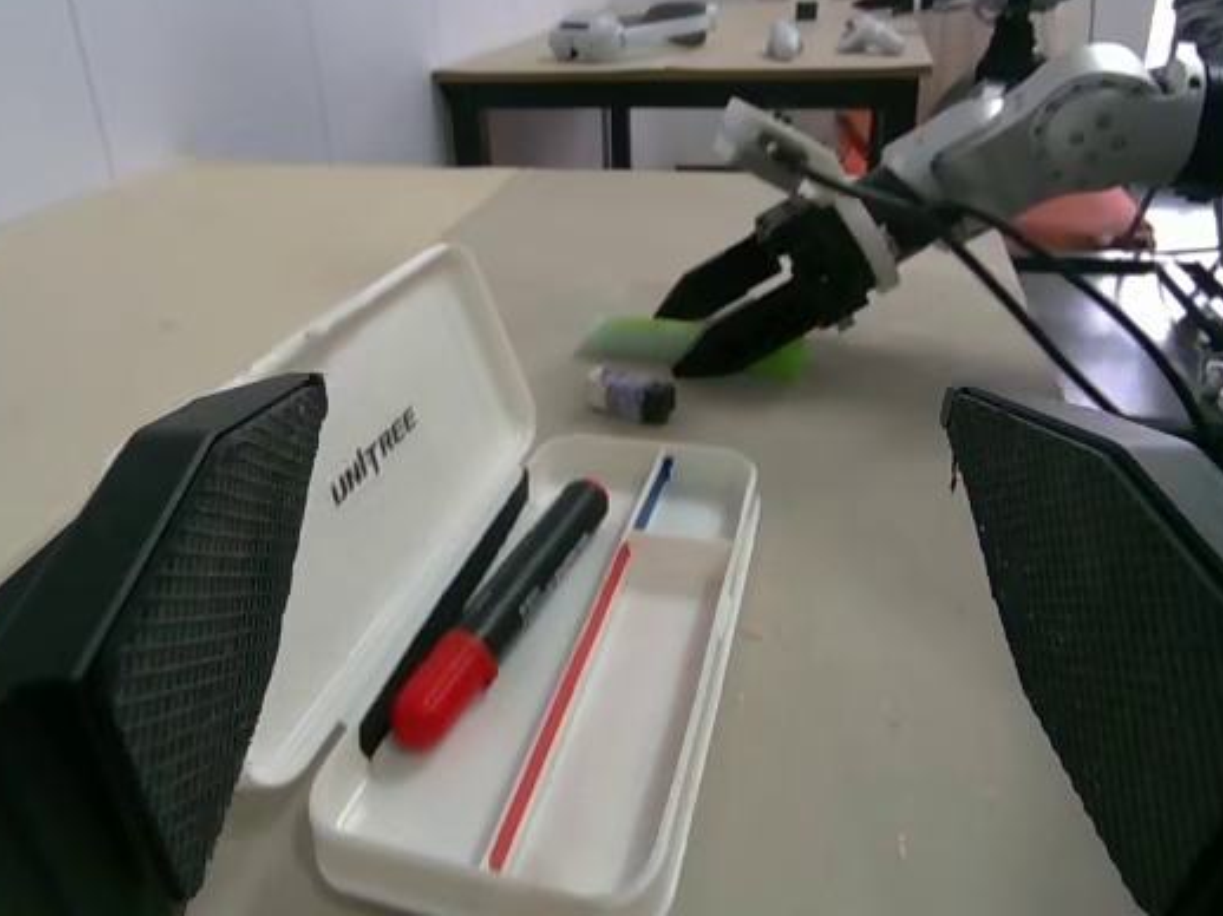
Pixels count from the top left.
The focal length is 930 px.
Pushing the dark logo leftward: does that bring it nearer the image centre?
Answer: no
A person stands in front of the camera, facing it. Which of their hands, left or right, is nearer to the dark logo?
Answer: right
